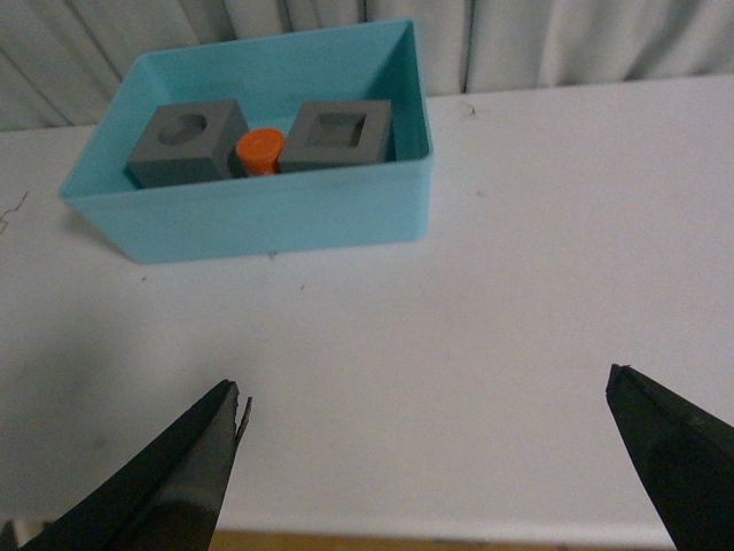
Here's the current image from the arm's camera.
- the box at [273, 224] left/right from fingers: left: 9.3 centimeters
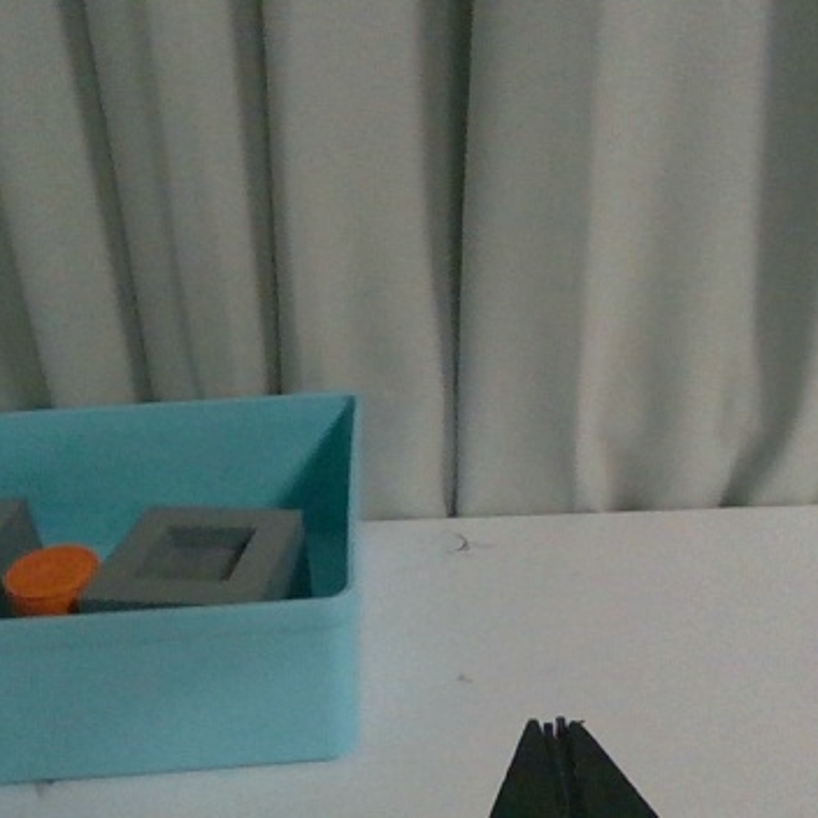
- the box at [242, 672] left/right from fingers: left: 9.9 centimeters
